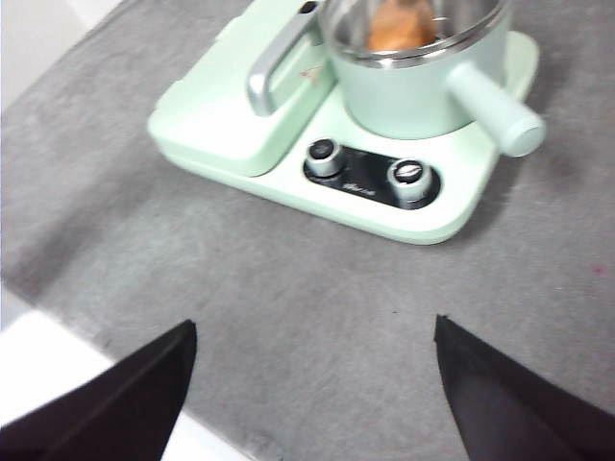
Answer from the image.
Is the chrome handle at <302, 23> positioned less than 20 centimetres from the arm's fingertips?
nope
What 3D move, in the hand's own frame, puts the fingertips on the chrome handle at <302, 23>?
1.3 centimetres to the left, then 10.6 centimetres up, then 36.1 centimetres forward
